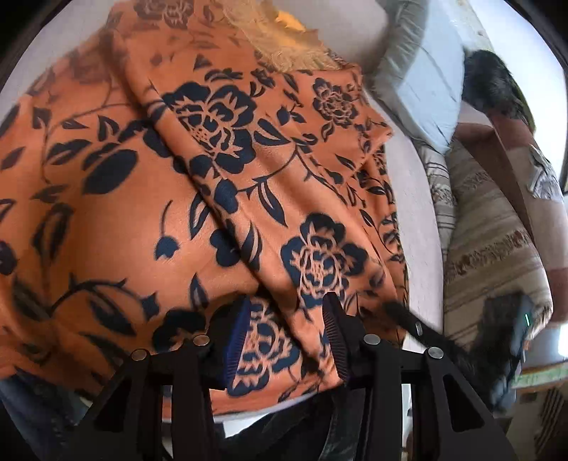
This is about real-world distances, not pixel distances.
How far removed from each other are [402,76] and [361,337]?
1.967ft

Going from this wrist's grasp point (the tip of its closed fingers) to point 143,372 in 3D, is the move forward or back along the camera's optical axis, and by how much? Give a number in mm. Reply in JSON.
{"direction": "back", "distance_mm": 80}

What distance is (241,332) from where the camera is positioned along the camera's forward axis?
8.8 centimetres

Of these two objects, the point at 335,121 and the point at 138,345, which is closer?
the point at 138,345

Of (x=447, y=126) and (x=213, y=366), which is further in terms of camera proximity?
(x=447, y=126)

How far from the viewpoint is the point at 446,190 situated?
1.900ft

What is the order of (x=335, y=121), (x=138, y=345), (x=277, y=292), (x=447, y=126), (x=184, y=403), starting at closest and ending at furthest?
(x=184, y=403) → (x=138, y=345) → (x=277, y=292) → (x=335, y=121) → (x=447, y=126)

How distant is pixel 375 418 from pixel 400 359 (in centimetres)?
2.9

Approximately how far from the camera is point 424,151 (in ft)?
1.71

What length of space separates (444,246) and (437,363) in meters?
0.67

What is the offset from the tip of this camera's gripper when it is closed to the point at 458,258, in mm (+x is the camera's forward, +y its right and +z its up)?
(412, 555, -19)

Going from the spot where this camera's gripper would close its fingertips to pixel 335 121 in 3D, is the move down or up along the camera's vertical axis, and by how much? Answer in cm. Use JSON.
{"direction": "up", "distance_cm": 17.9}

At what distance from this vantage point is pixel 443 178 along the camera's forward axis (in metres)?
0.58

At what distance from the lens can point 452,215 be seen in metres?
0.57

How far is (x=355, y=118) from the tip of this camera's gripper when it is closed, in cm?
25.7

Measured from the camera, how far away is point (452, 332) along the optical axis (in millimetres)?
468

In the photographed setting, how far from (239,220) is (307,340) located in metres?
0.08

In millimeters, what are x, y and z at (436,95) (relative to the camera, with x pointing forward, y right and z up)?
(365, 382, 371)

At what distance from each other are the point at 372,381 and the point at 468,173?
3.011 feet

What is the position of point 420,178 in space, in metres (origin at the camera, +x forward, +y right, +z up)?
(0.511, 0.376, 0.176)

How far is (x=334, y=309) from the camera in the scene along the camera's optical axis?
9.8cm

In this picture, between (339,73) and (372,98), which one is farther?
(372,98)

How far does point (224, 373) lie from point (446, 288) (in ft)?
2.32

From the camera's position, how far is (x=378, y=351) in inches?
2.57

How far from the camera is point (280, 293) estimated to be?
122mm

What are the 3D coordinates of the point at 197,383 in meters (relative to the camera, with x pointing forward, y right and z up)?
(0.051, -0.026, -0.042)

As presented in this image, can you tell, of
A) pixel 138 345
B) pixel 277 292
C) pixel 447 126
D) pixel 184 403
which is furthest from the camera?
pixel 447 126
